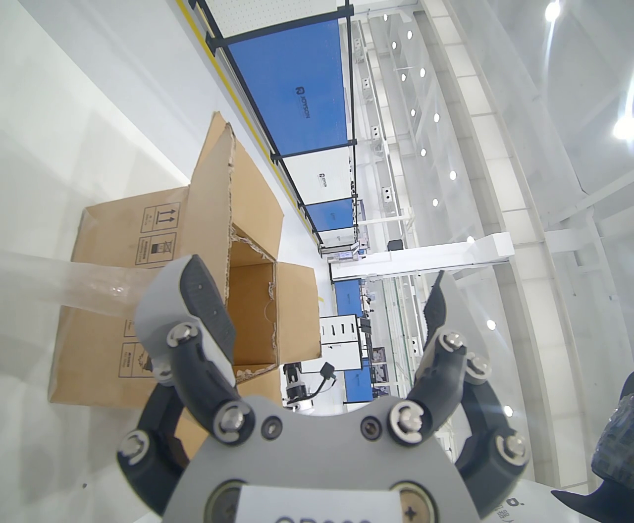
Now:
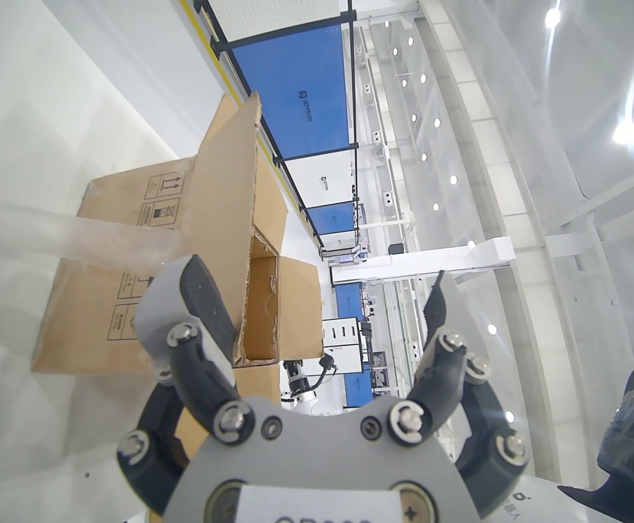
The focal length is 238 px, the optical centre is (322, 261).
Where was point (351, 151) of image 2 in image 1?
[350, 147]
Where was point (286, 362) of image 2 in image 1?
[286, 366]
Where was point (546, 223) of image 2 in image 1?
[545, 218]
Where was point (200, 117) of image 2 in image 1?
[196, 116]
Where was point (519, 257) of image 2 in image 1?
[518, 253]
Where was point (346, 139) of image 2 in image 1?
[345, 135]
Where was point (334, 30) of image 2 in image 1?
[331, 25]
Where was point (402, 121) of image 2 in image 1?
[401, 115]
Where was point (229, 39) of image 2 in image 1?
[224, 35]
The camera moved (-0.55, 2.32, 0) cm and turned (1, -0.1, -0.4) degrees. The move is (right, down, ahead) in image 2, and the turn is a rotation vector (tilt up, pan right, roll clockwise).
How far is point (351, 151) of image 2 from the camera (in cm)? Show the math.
Same point in image 1: (350, 147)
Lens distortion: small
With the camera's turn undone = (350, 147) rotated by (-1, 0.1, 0.4) degrees = (351, 152)
Parallax in y = 152 − 151 = 1 px, too small to triangulate
Depth ≈ 305.8 cm
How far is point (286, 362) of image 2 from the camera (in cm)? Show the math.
Same point in image 1: (286, 366)
Lens distortion: small
With the camera's turn undone = (286, 366) rotated by (-1, 0.1, 0.4) degrees = (285, 371)
Parallax in y = 371 − 362 = 9 px, too small to triangulate
Depth ≈ 68.6 cm
